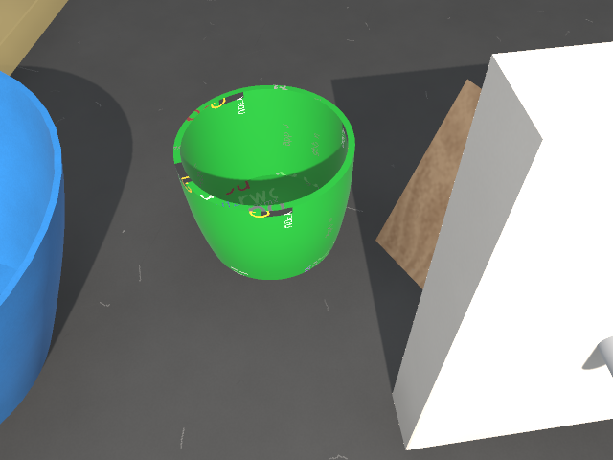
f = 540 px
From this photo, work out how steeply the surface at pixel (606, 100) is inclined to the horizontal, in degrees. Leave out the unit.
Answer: 0
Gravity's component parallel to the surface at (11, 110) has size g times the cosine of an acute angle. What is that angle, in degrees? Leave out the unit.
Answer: 18
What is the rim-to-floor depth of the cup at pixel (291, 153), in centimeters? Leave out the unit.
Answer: 5.4
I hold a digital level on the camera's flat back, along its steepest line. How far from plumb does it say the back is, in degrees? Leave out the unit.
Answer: 52
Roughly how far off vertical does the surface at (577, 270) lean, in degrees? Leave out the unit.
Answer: 0
